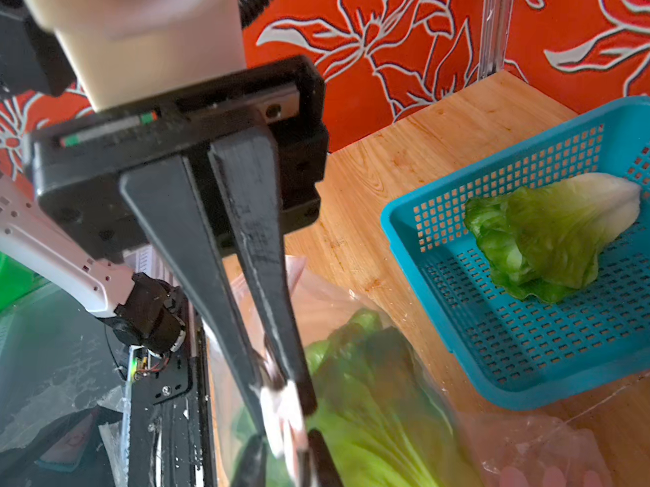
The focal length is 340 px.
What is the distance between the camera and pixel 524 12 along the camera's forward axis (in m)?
0.669

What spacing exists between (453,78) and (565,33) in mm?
210

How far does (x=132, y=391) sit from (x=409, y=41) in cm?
78.5

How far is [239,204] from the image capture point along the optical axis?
0.316 feet

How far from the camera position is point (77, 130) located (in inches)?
3.55

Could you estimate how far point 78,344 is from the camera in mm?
600

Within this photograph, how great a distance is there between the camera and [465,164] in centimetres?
62.5

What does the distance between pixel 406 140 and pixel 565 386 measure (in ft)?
1.650

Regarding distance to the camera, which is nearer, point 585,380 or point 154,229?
point 154,229

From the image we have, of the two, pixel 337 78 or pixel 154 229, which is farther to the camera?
pixel 337 78

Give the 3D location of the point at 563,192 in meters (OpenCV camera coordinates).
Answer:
(0.276, -0.055, 0.437)

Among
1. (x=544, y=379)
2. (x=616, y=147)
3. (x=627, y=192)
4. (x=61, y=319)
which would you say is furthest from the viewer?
(x=61, y=319)

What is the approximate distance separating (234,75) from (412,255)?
1.423ft

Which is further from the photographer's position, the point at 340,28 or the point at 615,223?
the point at 340,28

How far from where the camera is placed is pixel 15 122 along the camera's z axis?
543 millimetres

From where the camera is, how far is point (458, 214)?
19.70 inches

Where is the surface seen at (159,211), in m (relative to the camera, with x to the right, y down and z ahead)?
(-0.046, -0.008, 0.089)

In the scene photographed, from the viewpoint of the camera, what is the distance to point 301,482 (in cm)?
8.0

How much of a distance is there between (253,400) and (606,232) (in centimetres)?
47.0

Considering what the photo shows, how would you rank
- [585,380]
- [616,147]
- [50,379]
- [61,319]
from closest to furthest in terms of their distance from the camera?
[585,380], [616,147], [50,379], [61,319]

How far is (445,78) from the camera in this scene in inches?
30.89

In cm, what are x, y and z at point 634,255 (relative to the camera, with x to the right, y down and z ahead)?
(37.5, 1.5, 46.3)

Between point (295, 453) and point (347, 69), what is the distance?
71.2cm
